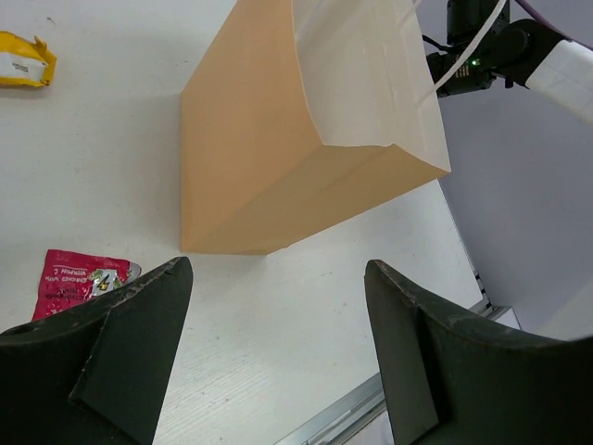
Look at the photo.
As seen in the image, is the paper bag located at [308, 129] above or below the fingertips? above
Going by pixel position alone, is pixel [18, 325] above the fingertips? no
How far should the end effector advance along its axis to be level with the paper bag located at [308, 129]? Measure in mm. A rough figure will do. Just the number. 86
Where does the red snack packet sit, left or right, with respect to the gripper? left
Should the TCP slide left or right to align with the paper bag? right
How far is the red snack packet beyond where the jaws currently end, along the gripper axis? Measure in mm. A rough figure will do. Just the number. 94
